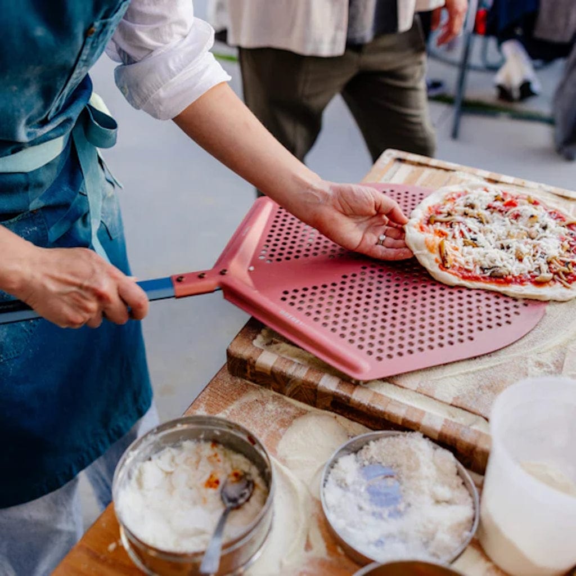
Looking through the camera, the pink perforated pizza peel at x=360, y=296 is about 44.6 inches away.
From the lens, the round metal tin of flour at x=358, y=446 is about 38.4 inches away.
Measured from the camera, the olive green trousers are 67.3 inches away.
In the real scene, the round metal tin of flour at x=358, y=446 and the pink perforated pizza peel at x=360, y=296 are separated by 8.7 inches, point to point.
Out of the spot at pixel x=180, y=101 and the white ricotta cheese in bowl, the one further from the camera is the spot at pixel x=180, y=101.
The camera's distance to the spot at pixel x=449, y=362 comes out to 41.7 inches.
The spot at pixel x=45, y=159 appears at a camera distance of 41.7 inches.
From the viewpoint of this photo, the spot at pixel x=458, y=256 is 46.7 inches away.
